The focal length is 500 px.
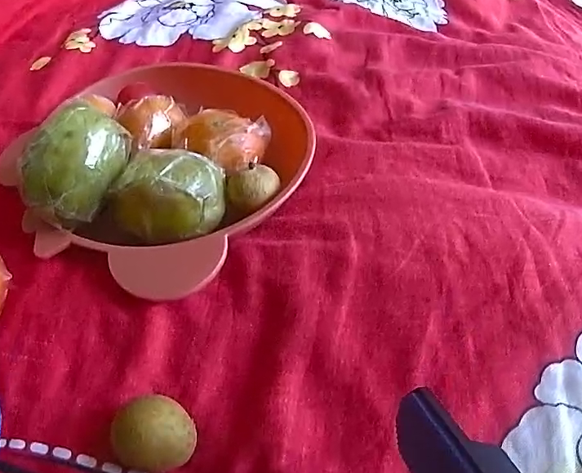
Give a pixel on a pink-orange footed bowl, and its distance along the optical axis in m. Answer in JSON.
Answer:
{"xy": [297, 124], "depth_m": 0.238}

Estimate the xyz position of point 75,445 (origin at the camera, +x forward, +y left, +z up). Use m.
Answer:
(0.147, 0.071, -0.071)

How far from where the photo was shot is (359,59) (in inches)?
12.56

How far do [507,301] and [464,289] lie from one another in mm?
17

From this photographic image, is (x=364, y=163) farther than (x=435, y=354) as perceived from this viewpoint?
Yes

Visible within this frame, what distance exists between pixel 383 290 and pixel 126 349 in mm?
97

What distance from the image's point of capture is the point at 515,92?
295 millimetres

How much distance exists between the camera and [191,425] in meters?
0.148

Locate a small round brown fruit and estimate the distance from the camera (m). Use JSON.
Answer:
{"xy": [153, 433], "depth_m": 0.139}

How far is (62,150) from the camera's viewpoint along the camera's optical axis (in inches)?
7.34

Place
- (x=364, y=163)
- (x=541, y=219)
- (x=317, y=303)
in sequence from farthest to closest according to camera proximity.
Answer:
(x=364, y=163)
(x=541, y=219)
(x=317, y=303)

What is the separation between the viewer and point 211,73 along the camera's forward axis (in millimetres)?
276

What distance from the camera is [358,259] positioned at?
0.192 m

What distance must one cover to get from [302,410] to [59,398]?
8.6cm

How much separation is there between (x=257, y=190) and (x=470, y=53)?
212mm

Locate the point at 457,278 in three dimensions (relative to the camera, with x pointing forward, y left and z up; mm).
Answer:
(183, -64, -15)

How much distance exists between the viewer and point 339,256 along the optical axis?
7.62 inches

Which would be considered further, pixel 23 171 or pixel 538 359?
pixel 23 171

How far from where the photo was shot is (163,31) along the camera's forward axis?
34.7 cm

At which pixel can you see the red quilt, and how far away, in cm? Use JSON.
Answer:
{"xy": [447, 223], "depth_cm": 20.5}
